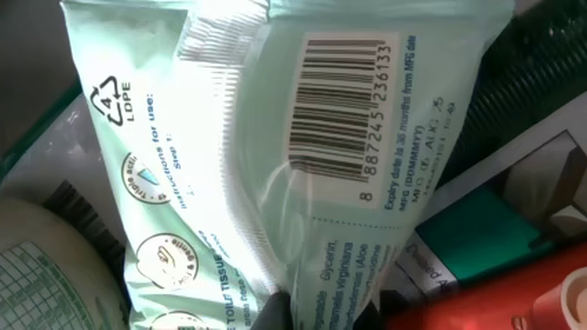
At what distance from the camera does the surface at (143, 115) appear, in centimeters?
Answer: Roughly 10.2 cm.
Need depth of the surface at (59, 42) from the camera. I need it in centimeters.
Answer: Estimated at 10.4 cm.
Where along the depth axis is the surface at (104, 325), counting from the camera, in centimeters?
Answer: 10.9 cm from the camera.
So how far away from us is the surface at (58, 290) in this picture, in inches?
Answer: About 4.0 in from the camera.
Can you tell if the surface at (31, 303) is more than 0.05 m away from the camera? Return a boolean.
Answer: true
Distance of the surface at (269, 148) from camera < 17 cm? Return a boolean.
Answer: true
